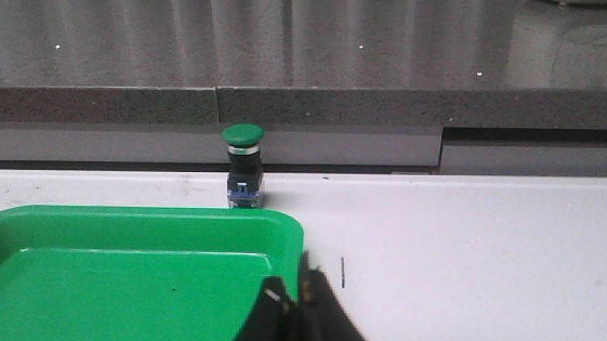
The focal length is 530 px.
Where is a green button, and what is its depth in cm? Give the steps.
Location: (243, 134)
Opposite edges: (224, 138), (263, 133)
Apparent size = √((263 − 224)² + (138 − 133)²) = 39 px
Actual size ≈ 3.4 cm
Depth = focal length × actual size ÷ apparent size = 530 × 3.4 ÷ 39 = 46.2 cm
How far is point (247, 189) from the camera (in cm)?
47.8
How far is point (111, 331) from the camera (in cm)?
35.4
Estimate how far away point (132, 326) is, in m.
0.36
